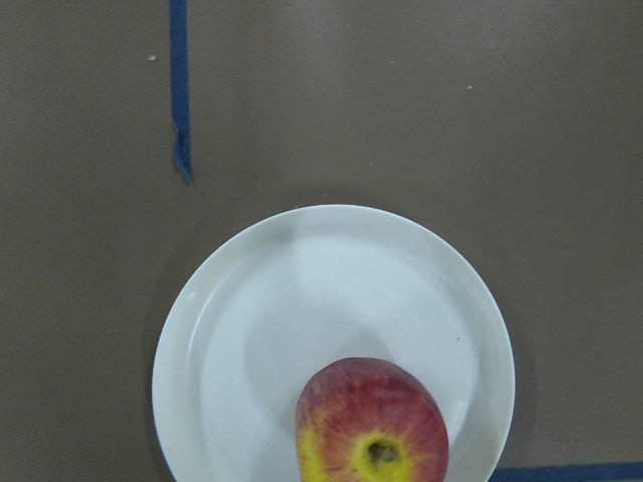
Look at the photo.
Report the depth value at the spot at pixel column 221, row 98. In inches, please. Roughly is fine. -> ~10 in
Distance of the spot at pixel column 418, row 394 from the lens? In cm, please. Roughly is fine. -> ~21 cm
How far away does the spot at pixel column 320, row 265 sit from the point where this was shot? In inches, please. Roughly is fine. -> ~10 in
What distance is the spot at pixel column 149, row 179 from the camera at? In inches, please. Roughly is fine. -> ~10 in
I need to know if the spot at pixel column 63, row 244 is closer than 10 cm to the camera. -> no
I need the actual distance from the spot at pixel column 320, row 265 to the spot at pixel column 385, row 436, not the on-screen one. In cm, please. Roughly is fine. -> ~9 cm
